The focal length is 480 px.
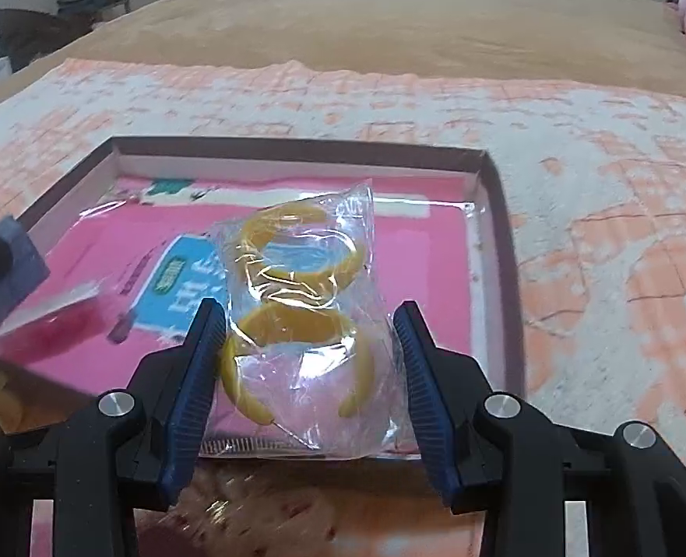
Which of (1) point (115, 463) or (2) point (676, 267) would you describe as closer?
(1) point (115, 463)

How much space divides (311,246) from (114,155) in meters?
0.304

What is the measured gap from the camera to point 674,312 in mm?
234

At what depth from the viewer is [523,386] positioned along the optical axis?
175 mm

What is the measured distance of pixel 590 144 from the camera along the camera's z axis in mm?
387

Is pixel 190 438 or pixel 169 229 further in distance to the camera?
pixel 169 229

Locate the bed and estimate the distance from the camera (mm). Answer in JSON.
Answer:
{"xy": [663, 274], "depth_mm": 258}

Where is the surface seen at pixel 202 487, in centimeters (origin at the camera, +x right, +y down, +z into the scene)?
(-5.2, 8.3, 16.7)

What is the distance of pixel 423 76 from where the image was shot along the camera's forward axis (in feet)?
1.745

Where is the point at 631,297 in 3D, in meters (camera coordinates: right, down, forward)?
(0.170, 0.018, 0.246)

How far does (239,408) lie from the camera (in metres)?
0.102

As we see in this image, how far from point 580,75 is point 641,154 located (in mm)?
259

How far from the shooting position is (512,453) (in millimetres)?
69

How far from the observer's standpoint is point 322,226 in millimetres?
137

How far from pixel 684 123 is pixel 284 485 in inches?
21.95

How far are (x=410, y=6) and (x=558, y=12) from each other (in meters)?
0.374

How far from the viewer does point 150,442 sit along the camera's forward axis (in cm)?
7.3

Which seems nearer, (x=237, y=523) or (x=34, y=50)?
(x=237, y=523)
